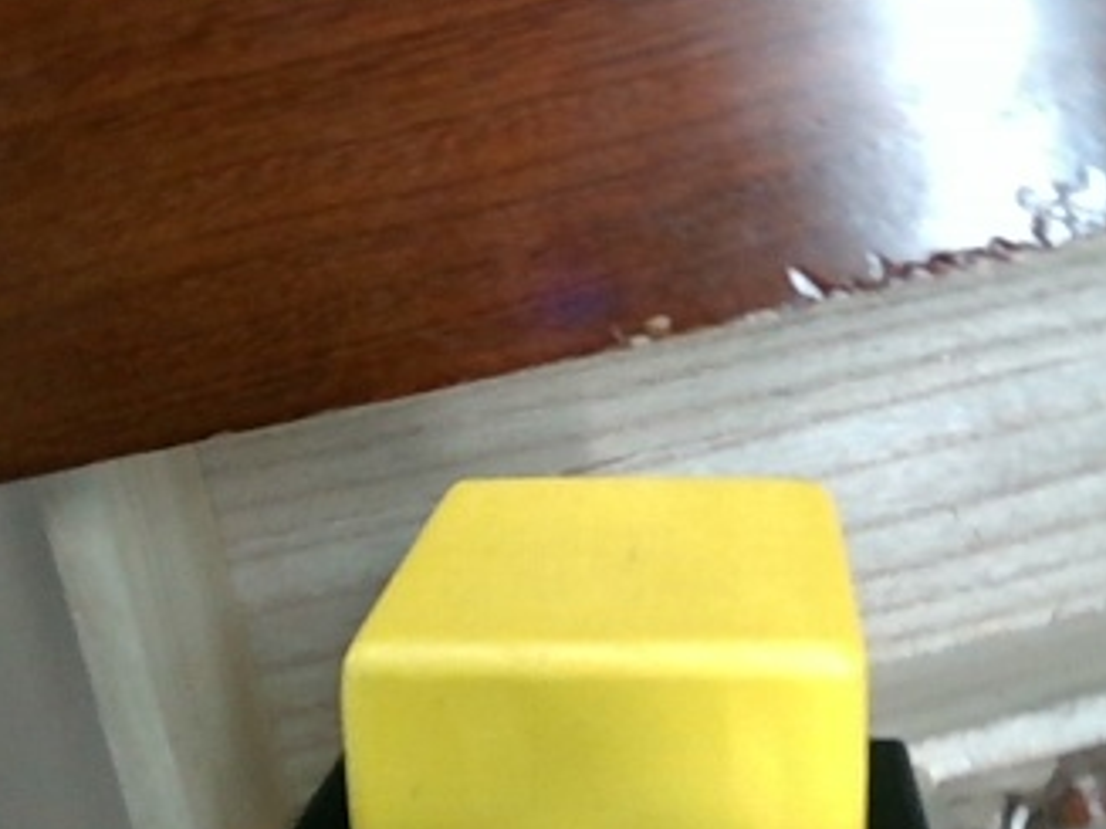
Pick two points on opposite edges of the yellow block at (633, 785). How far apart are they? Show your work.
Actual size ≈ 4.8 cm
Opposite edges: (350, 785), (864, 785)
Size in the image = 864 - 350 = 514 px
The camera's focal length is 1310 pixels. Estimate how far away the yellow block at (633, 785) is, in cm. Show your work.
Depth = focal length · actual size / size in the image = 1310 · 4.8 / 514 = 12.2 cm
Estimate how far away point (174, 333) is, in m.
0.18
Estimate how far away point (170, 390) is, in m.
0.18
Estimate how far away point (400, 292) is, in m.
0.18
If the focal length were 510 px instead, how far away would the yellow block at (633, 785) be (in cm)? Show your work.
Depth = focal length · actual size / size in the image = 510 · 4.8 / 514 = 4.8 cm
